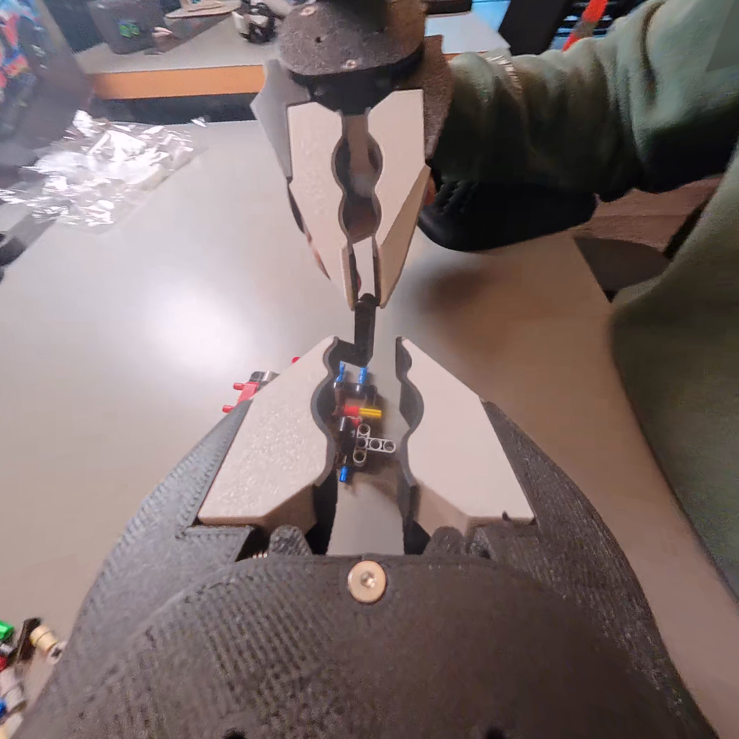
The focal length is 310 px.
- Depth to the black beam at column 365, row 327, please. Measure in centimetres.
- 13.8 centimetres
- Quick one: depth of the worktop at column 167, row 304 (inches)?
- 10.8 inches
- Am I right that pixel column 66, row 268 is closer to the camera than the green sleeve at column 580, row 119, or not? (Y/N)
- N
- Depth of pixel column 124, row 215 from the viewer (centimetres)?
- 36.4 centimetres
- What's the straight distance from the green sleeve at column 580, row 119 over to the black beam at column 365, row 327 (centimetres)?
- 28.5 centimetres
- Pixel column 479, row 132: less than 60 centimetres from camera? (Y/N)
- Y
